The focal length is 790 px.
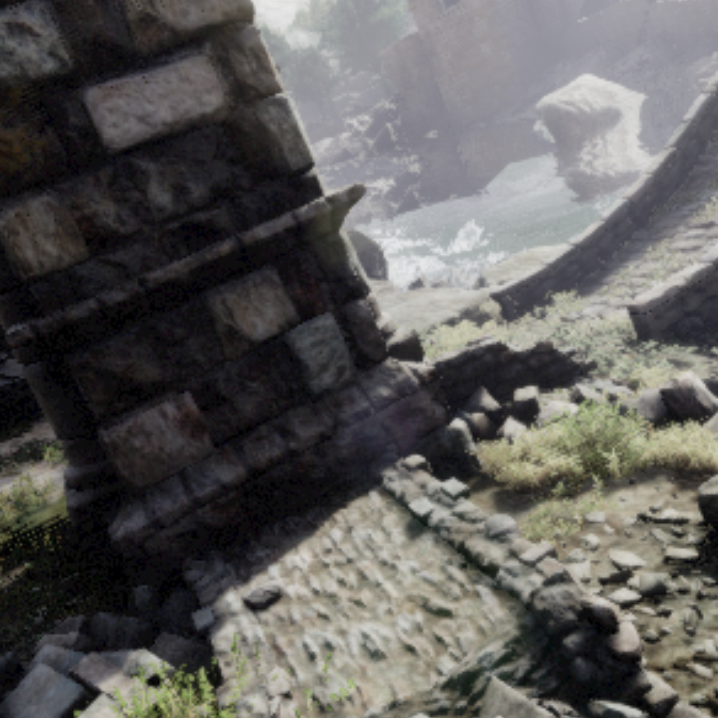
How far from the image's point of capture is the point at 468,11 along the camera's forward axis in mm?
48095

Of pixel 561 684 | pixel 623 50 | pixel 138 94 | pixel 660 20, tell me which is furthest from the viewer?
pixel 623 50

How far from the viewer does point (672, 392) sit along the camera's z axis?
7.60m

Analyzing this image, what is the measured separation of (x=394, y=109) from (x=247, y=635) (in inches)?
2362

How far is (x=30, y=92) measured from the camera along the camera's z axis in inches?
229

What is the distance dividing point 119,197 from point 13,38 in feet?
4.43

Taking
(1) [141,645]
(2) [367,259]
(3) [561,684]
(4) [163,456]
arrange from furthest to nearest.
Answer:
(2) [367,259] → (4) [163,456] → (1) [141,645] → (3) [561,684]

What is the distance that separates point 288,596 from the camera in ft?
17.9

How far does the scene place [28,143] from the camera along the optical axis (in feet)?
19.0

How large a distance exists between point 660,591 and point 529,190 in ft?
97.8

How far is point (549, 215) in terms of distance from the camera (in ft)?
94.0

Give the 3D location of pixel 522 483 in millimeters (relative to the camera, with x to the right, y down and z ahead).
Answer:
(1382, 1031, 6716)

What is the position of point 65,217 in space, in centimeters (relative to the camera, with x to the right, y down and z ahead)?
(-224, -109, 596)

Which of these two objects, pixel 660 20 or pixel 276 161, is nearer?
pixel 276 161

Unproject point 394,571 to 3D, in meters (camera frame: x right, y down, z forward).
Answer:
(0.24, 1.41, 5.37)

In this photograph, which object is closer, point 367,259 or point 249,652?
point 249,652

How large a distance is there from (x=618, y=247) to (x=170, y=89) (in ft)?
35.7

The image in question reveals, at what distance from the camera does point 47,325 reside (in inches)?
231

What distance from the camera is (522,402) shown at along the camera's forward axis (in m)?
8.09

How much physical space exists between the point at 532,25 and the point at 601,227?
40.4m

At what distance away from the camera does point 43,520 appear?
25.7 feet

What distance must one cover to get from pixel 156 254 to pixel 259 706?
352 cm

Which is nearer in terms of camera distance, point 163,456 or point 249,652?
point 249,652
